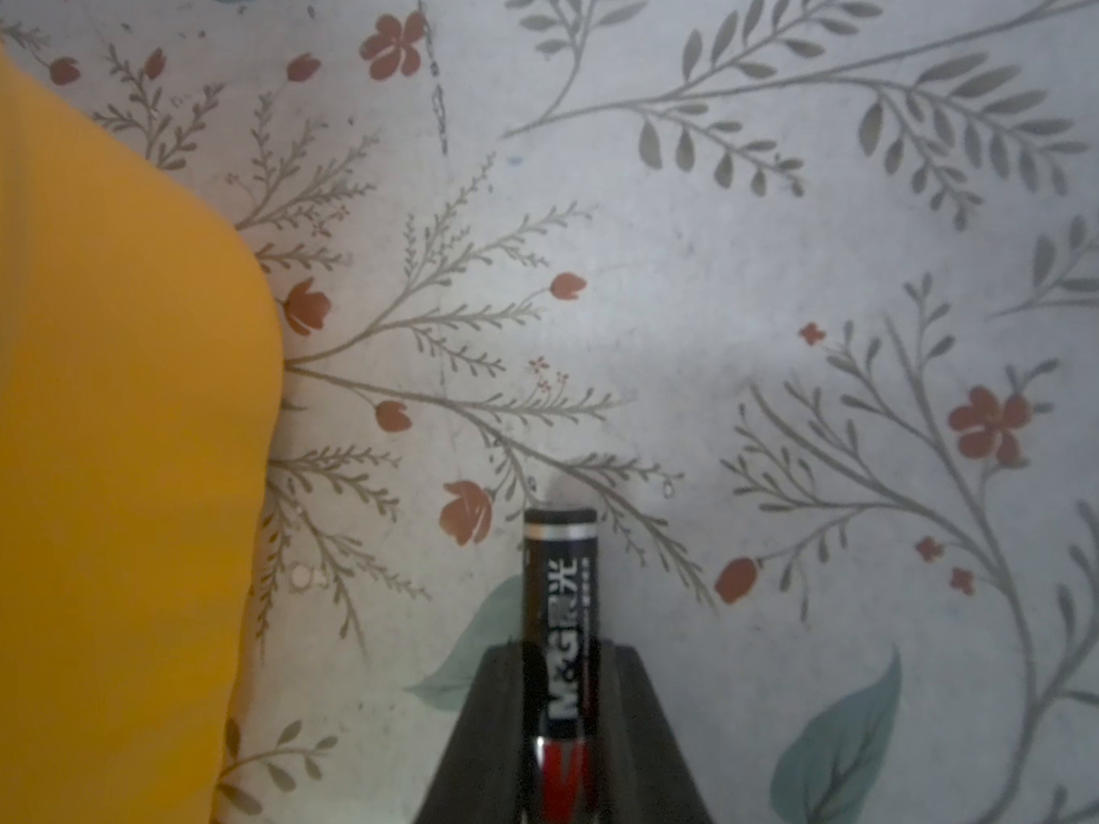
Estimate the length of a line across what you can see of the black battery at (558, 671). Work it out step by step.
Physical span ~ 1.2 cm
Edge pixels: (524, 671), (597, 671)
Apparent span = 597 - 524 = 73 px
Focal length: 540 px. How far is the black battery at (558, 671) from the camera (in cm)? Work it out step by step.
Distance from the camera = focal length * physical span / apparent span = 540 * 1.2 / 73 = 8.9 cm
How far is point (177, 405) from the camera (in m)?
0.081
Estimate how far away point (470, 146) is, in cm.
11.9
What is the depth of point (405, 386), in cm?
11.4
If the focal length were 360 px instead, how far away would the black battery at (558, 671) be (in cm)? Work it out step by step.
Distance from the camera = focal length * physical span / apparent span = 360 * 1.2 / 73 = 5.9 cm
